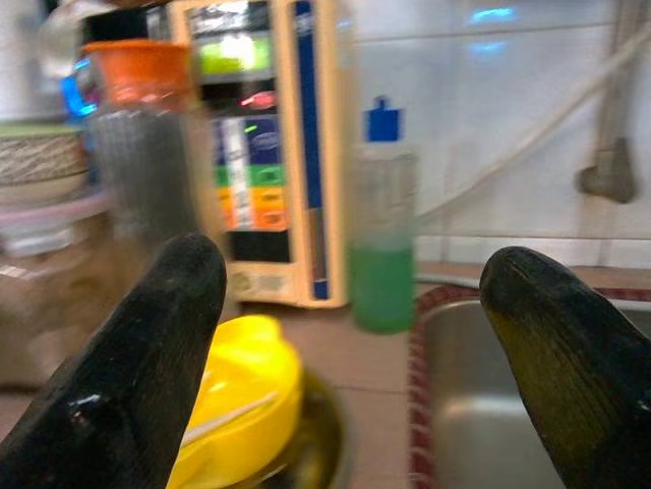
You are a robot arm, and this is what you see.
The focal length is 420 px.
Question: Can you tell how far the green liquid bottle at pixel column 382, row 238 is from the camera? Tell me briefly.
Answer: Its depth is about 34.5 centimeters.

Question: Distance of the green liquid bottle at pixel column 382, row 238 relative to the surface at column 548, row 132? Tell me briefly.
Answer: Somewhere around 26.5 centimeters.

Question: If I drew a straight line from the surface at column 447, row 138 to the surface at column 210, row 19, how long would it be? Tell me briefly.
Answer: roughly 29.1 centimeters

Question: The surface at column 210, row 19 nearer to the lens than the surface at column 613, row 359?
Answer: no

Question: Quick one: how much further out is the surface at column 145, row 173 than the surface at column 162, row 462? Tell me briefly.
Answer: About 23.7 centimeters further away.

Question: Find the distance between the surface at column 359, row 409 and the surface at column 613, row 359. Tell me briefly.
Answer: Just about 24.7 centimeters.

Question: How far is the surface at column 548, row 132 from me, looking through this camera? Tell me briefly.
Answer: It's about 46.0 centimeters away.

